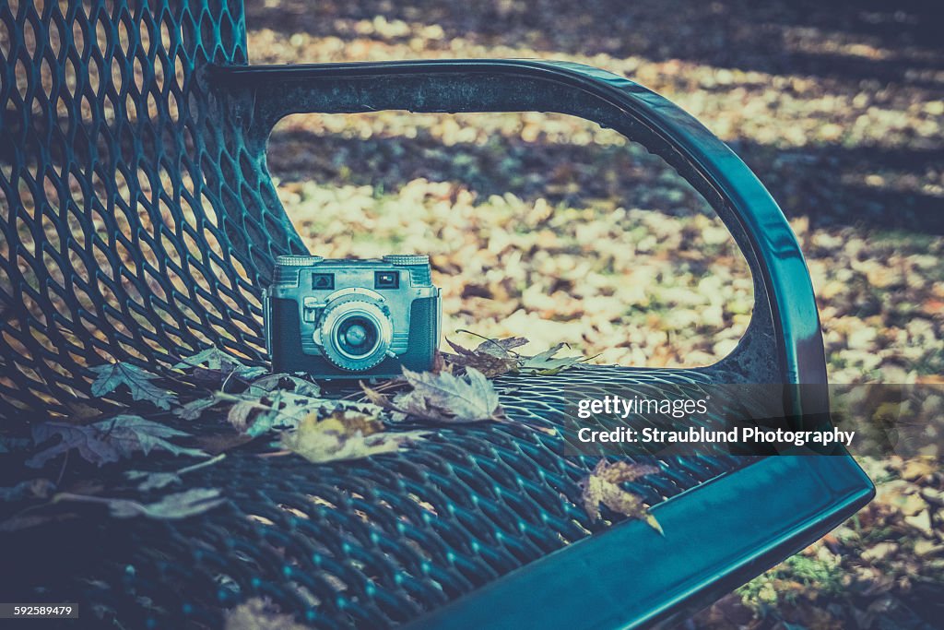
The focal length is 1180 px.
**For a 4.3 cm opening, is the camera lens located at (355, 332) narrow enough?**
no

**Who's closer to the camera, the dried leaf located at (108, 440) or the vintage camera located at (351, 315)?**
the dried leaf

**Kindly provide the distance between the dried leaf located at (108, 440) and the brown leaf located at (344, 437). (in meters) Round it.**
about 0.15 m

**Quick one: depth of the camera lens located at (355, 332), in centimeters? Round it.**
about 87 cm

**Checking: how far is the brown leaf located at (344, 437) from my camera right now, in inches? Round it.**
about 29 in

